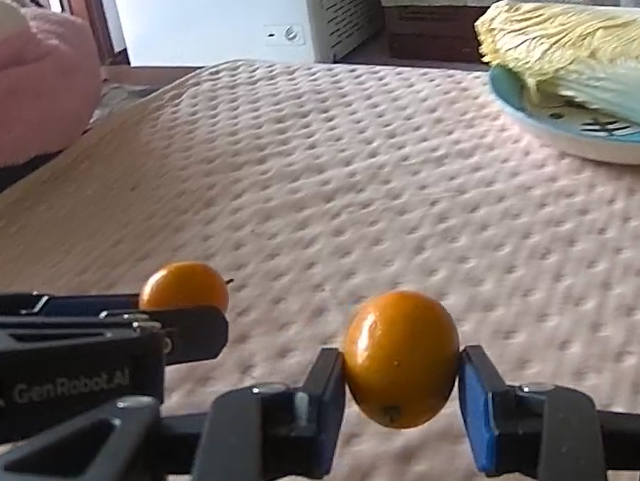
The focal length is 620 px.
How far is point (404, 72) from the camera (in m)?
0.56
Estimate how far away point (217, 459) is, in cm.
7.2
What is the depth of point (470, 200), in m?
0.37
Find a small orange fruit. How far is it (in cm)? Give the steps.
Location: (398, 347)
Edges: (401, 291), (401, 428)
Apparent size = 428 - 291 = 137 px
Actual size ~ 3.2 cm
Distance from the camera = focal length * actual size / apparent size = 620 * 3.2 / 137 = 14.5 cm
